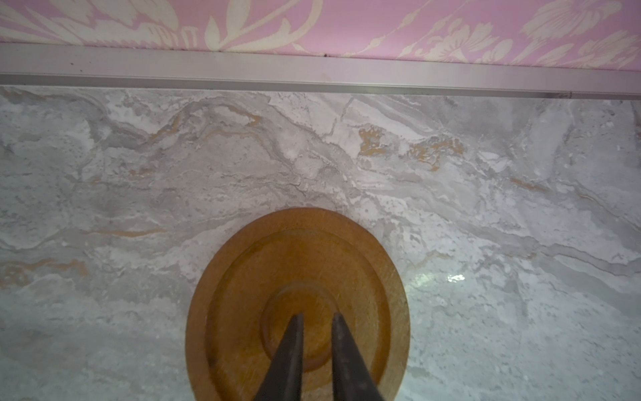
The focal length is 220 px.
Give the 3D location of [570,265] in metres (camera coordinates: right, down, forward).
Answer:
(0.159, 0.040, 0.141)

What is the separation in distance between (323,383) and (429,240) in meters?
0.09

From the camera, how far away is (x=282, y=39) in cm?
15.3

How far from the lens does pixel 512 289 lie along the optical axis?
13.5cm

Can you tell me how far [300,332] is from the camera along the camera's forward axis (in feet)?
0.27

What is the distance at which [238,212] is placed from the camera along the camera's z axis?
0.13 meters

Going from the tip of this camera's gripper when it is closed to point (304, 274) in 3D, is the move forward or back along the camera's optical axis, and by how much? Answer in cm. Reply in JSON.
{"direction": "forward", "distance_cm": 2.2}

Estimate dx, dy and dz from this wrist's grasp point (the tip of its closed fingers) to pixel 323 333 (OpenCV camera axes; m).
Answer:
(0.003, 0.015, 0.020)

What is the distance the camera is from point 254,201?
12.9cm

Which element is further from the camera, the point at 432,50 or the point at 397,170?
the point at 432,50

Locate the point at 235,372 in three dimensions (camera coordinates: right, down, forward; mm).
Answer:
(-39, 78, 107)

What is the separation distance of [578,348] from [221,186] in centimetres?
22.7

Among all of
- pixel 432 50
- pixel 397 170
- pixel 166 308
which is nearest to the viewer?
pixel 166 308

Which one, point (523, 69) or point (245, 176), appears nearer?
point (245, 176)

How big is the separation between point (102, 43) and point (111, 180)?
9.6 cm

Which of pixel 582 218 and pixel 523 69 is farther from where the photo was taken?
pixel 523 69

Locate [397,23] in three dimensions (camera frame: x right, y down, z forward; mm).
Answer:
(51, -104, 144)

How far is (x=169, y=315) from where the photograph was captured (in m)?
0.12

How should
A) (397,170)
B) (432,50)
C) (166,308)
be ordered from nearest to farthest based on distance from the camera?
(166,308) → (397,170) → (432,50)

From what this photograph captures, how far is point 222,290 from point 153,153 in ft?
0.27

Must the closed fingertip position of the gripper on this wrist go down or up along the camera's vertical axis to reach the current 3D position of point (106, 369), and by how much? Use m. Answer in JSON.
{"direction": "down", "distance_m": 0.028}

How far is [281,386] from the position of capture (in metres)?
0.06

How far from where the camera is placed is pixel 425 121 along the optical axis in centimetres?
14.8

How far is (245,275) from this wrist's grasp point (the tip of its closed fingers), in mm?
43

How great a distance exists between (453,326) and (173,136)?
190mm

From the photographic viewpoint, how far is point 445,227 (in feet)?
0.45

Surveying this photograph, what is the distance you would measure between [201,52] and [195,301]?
0.15 m
